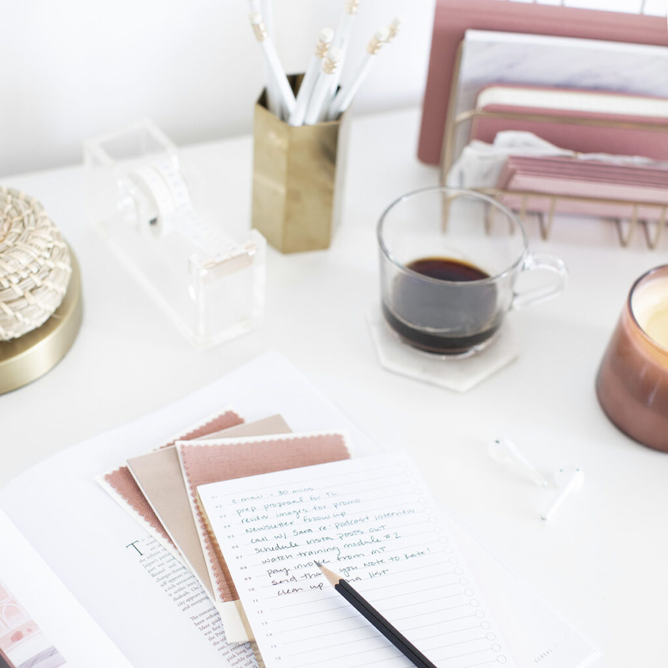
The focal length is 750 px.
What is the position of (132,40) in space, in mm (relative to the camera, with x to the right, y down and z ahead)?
(-206, -301, 773)

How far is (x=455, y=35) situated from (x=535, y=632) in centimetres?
56

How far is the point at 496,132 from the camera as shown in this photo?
75cm

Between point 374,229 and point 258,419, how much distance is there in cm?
29

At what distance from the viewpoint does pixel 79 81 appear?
0.78m

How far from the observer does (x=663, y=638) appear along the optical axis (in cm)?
49

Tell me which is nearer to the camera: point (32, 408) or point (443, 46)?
point (32, 408)

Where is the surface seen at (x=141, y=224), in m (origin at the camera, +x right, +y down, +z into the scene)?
(-0.18, -0.10, 0.71)

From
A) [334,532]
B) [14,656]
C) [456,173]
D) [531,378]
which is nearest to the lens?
[14,656]

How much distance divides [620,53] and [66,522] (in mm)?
640

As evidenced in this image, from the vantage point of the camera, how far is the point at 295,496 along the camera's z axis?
52 cm

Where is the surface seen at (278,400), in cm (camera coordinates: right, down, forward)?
(-4, 5, 60)

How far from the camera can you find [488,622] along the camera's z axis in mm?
474

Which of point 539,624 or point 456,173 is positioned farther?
point 456,173

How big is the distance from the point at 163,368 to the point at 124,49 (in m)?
0.36

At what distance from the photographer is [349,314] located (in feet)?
2.29

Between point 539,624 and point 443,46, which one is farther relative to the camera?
point 443,46

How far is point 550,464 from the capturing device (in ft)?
1.92

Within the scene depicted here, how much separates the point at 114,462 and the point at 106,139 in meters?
0.34

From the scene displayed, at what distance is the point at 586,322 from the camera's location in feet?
2.31

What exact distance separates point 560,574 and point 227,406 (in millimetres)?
273

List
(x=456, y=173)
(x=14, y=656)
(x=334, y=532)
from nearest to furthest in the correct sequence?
(x=14, y=656)
(x=334, y=532)
(x=456, y=173)

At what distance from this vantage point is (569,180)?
0.72 meters
